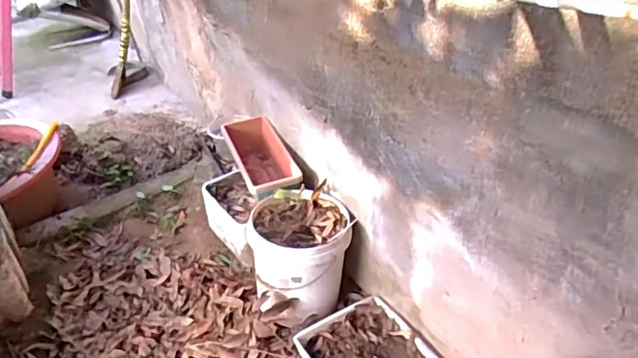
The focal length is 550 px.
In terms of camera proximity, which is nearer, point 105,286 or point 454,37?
point 454,37

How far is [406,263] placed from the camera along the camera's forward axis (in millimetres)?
1565

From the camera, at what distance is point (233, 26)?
2269 millimetres

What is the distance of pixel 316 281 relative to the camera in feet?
5.394

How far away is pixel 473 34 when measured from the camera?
106.6 centimetres

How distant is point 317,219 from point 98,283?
2.903ft

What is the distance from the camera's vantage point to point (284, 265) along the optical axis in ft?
5.263

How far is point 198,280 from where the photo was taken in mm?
1931

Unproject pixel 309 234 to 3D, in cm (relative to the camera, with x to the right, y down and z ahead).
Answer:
(-3.0, 17.4, 170.5)

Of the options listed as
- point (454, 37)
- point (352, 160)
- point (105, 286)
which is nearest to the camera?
point (454, 37)

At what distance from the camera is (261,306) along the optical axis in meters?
1.648

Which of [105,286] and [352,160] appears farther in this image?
[105,286]

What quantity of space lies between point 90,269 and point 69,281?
3.84 inches

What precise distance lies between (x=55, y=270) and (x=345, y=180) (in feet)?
3.973

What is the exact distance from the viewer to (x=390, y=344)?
157.3 centimetres

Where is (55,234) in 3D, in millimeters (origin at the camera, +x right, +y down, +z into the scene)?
(-1070, 228, 2225)

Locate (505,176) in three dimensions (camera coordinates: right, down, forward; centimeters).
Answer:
(35.1, -0.4, 103.0)

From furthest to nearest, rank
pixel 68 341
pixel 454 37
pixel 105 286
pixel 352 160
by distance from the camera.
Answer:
pixel 105 286
pixel 68 341
pixel 352 160
pixel 454 37

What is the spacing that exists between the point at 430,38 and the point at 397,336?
0.879m

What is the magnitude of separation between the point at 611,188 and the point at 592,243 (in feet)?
0.370

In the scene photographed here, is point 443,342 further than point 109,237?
No

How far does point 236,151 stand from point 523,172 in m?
1.337

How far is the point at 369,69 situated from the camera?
1.359 m
